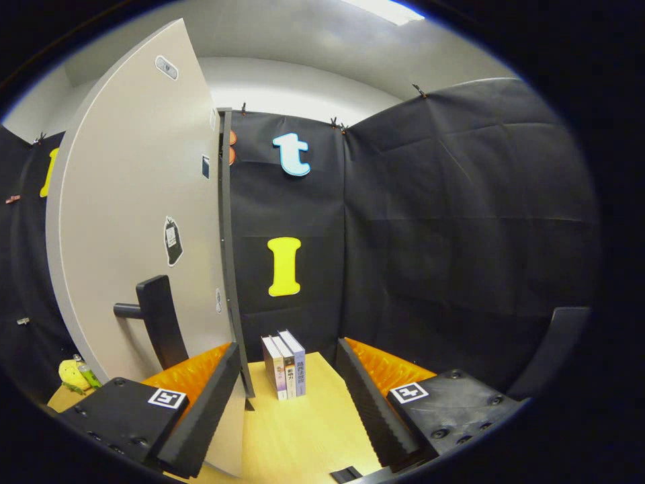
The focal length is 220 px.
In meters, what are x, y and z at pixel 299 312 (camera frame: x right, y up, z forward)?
(-0.095, -0.366, 0.953)

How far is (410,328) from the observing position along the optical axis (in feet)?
2.669

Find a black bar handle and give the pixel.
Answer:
(160, 323)

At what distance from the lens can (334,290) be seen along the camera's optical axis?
1.035 meters

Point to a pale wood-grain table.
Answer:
(314, 431)

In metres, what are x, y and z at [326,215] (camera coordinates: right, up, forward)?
(0.019, 0.140, 1.011)

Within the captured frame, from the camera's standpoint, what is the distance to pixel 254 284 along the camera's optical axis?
33.61 inches

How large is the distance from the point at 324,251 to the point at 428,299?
1.698 ft

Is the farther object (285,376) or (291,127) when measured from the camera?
(291,127)

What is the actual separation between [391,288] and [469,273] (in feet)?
1.169

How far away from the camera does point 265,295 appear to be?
2.871 feet

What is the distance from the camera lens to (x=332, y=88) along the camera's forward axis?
1.086 m

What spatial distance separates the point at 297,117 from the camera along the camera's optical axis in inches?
37.58

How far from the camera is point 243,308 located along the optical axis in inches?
32.67

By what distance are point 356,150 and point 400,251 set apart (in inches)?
24.02

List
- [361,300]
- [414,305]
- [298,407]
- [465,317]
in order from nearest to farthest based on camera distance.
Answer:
[298,407]
[465,317]
[414,305]
[361,300]

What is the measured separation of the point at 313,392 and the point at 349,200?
37.50 inches

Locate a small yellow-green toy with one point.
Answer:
[74, 376]

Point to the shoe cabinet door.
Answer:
(139, 222)

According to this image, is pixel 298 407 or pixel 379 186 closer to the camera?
pixel 298 407

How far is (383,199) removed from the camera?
0.933 m
